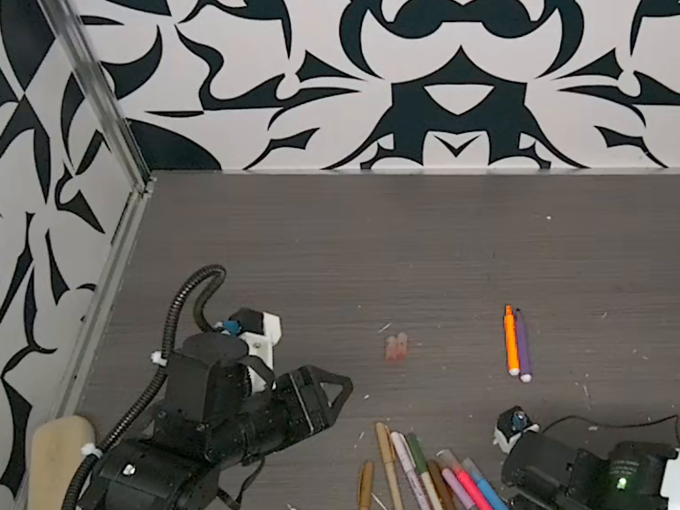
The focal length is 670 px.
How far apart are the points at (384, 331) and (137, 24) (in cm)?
61.1
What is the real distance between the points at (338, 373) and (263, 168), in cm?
46.7
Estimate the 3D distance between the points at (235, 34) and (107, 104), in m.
0.266
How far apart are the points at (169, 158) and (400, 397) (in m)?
0.650
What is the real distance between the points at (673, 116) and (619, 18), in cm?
23.7
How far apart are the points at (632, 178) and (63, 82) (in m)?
0.984
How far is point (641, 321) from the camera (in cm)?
103.6
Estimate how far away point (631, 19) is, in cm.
105.0
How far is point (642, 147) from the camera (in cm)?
124.2
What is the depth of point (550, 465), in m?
0.622
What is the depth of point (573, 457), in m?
0.634
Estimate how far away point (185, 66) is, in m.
1.101
